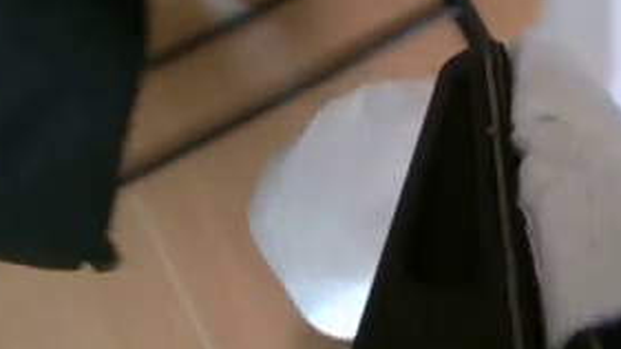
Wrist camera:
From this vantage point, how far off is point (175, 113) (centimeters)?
135 cm or so.

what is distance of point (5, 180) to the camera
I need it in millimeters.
Somewhere near 514 mm.

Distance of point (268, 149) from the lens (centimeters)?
The camera is 131 cm from point (268, 149).

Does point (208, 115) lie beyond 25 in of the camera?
yes

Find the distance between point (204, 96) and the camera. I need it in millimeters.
1339 mm from the camera.

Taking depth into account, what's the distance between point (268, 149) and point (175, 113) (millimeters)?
About 176 mm, straight-line.

